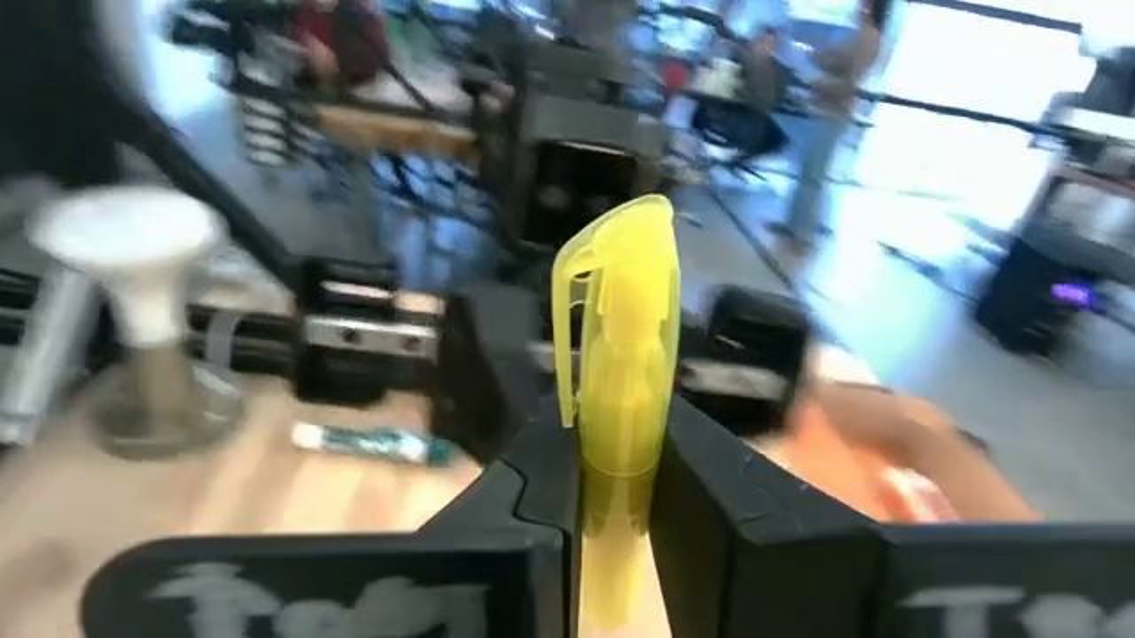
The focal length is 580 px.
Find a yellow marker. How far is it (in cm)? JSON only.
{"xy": [616, 263], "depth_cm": 7.8}
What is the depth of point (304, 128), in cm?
147.8
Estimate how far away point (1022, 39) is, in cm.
401.6
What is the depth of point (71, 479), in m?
0.381
